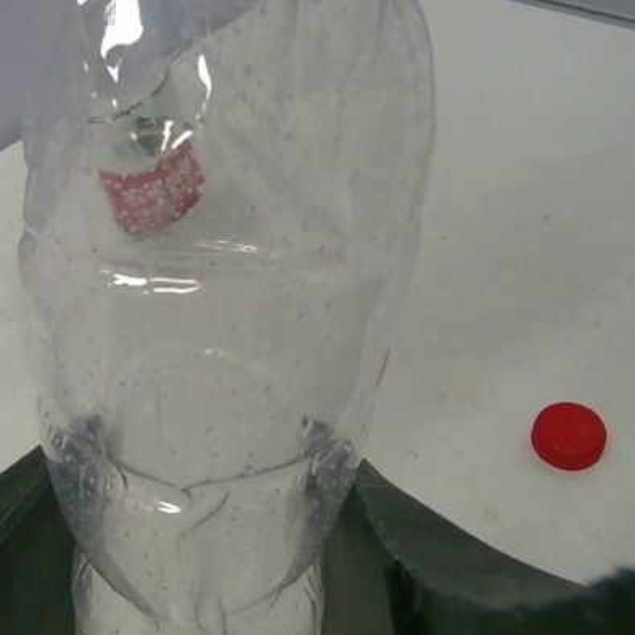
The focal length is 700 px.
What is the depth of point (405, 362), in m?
0.382
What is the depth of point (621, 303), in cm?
37.7
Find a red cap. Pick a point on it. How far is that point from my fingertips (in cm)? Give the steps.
Where the fingertips would meet: pixel (203, 435), depth ≈ 14.9 cm
Red cap: pixel (569, 428), depth ≈ 32.6 cm
Ahead = object depth − fingertip depth = 32.6 − 14.9 = 17.7 cm
Right of the fingertips ≈ 16.6 cm
Down from the fingertips ≈ 1.7 cm
Distance = √(ahead² + right² + down²) = √(17.7² + 16.6² + 1.7²) = 24.3 cm
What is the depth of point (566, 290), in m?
0.391
